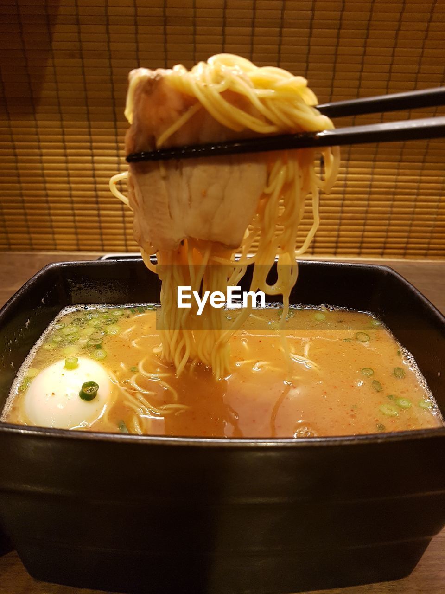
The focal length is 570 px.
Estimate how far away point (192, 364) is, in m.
0.302
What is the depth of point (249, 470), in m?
0.191
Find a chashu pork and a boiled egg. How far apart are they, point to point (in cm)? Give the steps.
Chashu pork: pixel (187, 180), depth ≈ 23.3 cm
Boiled egg: pixel (65, 396), depth ≈ 26.9 cm
Offset across the image ≈ 11.2 cm
Depth offset = 26.9 - 23.3 = 3.6 cm
Total distance = sqrt(offset across the image^2 + depth offset^2) = sqrt(11.2^2 + 3.6^2) = 11.8 cm
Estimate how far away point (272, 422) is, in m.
0.268
